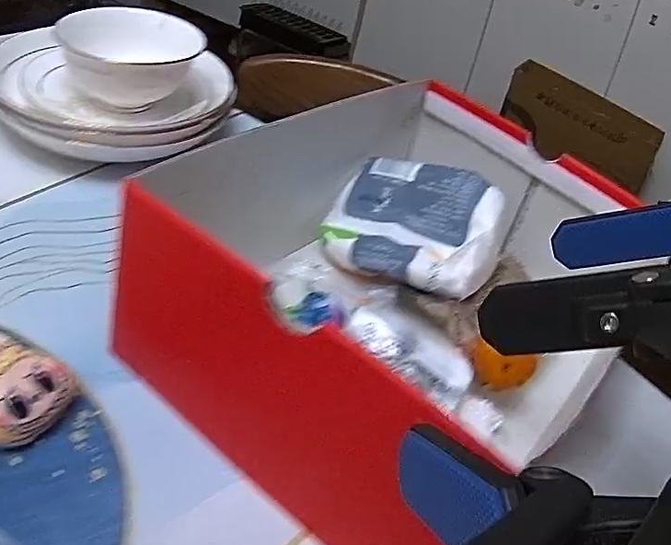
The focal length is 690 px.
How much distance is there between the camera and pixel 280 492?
12.07 inches

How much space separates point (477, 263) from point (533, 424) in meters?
0.10

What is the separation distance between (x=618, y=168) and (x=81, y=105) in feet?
5.24

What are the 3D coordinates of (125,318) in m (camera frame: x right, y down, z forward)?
(-0.105, 0.024, 0.335)

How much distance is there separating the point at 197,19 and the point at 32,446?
258.8 centimetres

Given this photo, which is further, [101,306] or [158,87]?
[158,87]

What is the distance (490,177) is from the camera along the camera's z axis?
1.616ft

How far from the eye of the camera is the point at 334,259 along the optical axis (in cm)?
45.6

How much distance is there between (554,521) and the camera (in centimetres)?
8.9

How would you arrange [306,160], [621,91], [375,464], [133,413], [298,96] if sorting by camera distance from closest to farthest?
[375,464]
[133,413]
[306,160]
[298,96]
[621,91]

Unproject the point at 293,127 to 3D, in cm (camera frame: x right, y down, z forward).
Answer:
(-2.3, -8.2, 38.7)

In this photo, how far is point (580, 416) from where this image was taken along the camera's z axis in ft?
1.37

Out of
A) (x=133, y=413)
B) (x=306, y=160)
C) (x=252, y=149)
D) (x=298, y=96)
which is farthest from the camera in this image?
(x=298, y=96)

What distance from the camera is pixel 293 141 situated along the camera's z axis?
1.292ft

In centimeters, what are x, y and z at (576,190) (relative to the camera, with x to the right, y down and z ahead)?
(16.7, -5.4, 45.1)

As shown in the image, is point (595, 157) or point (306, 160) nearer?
point (306, 160)

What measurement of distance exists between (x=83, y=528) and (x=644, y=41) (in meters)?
1.86

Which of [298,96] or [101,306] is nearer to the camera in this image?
[101,306]

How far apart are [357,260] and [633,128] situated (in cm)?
157.1

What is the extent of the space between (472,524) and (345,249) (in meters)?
0.34

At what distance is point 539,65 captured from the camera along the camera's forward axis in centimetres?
180.6

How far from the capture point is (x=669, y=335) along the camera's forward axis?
150 millimetres

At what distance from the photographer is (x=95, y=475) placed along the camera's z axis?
296 mm
